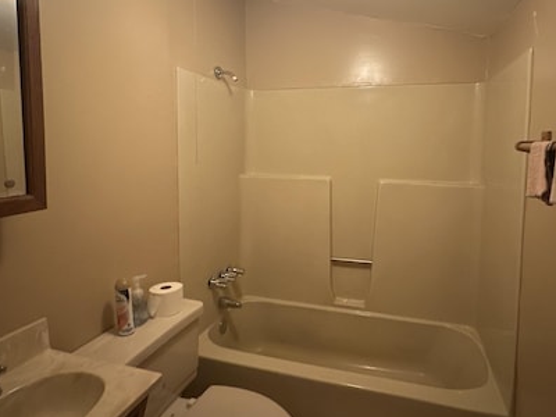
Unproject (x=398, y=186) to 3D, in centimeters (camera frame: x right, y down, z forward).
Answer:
(80, -15, 220)

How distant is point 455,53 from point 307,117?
1012 millimetres

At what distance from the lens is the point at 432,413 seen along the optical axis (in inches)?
62.8

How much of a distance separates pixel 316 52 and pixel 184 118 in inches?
41.5

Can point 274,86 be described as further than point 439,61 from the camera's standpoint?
Yes

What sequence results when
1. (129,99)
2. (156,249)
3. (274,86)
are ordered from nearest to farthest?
(129,99) → (156,249) → (274,86)

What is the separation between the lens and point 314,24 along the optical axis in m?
2.18

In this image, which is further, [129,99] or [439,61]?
[439,61]

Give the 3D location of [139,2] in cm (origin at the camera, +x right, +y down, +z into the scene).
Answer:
(-57, -87, 139)

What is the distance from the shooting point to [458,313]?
219cm

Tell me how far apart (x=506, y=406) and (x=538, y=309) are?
55 centimetres

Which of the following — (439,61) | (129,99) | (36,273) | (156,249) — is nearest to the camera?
(36,273)

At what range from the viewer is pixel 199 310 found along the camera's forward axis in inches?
63.0

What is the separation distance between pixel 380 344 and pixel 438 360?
1.18 ft

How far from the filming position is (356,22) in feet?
6.88

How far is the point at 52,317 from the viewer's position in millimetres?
1246

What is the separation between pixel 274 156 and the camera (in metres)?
2.46

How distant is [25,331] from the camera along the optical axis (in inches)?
45.5

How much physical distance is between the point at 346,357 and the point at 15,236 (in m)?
2.02

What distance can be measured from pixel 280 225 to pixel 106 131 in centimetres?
140

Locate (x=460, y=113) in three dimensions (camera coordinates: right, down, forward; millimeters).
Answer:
(1152, -603, 2024)

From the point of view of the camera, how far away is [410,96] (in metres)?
2.10

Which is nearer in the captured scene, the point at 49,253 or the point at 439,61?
the point at 49,253
